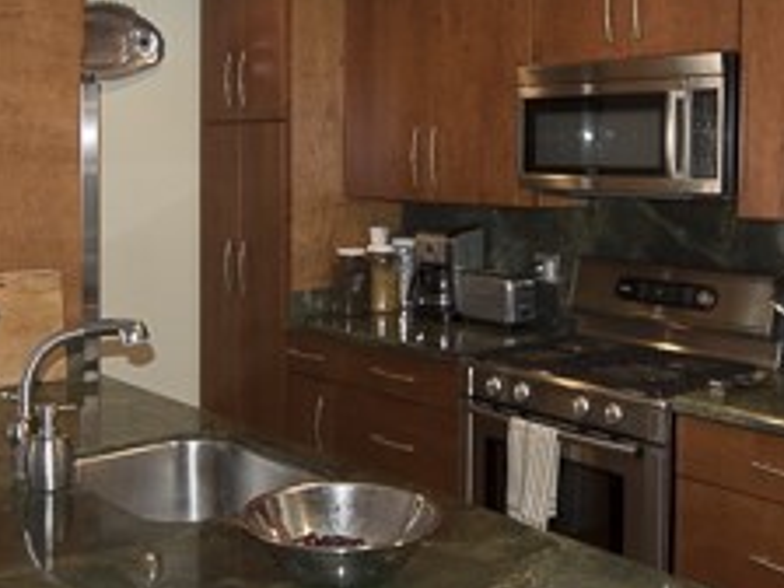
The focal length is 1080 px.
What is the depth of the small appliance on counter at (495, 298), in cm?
372.3
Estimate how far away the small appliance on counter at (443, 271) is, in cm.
400.8
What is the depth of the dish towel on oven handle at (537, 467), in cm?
298.6
